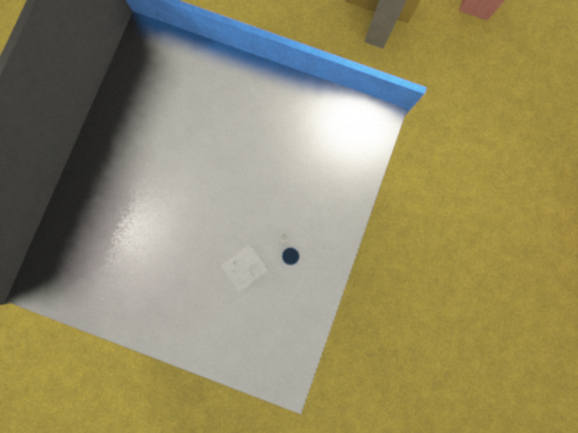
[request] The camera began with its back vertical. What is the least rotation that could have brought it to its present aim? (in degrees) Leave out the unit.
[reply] 84
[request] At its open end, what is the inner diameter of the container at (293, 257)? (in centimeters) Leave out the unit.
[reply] 5.0
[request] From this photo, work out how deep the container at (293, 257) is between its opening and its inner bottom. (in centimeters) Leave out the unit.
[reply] 7.6
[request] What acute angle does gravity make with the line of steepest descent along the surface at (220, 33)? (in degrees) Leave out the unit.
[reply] 0
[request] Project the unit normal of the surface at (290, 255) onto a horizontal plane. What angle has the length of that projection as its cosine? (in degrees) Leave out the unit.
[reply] 89
